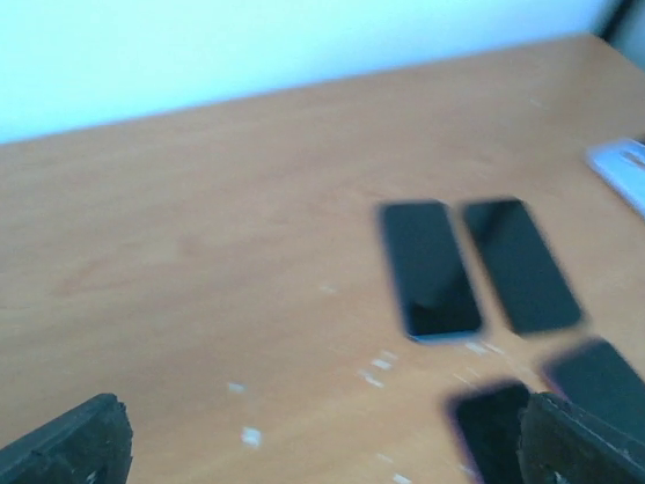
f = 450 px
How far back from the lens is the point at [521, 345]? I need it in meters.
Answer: Maybe 0.377 meters.
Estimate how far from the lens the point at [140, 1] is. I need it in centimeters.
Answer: 43.4 centimeters, roughly.
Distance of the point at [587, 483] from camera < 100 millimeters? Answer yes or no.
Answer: yes
